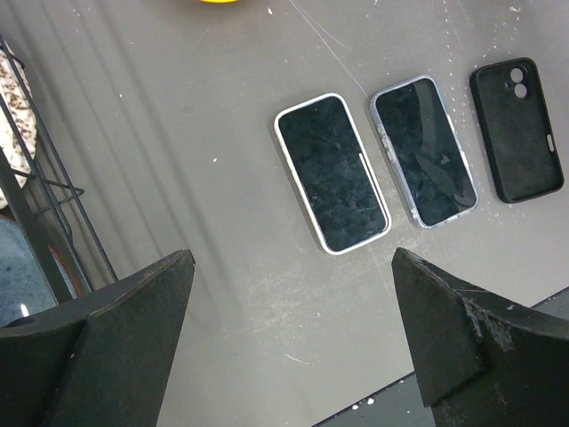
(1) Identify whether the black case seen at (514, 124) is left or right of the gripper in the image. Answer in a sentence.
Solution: To reach the black case seen at (514, 124), the hand has to go right.
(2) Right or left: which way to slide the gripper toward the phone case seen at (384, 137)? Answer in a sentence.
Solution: From the hand's current position, the phone case seen at (384, 137) is to the right.
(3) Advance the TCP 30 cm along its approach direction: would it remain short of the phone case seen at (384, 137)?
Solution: no
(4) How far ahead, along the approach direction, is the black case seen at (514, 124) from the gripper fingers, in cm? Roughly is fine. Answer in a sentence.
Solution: Only counting the approach direction, the black case seen at (514, 124) is forward of the fingertip plane by 24 cm.
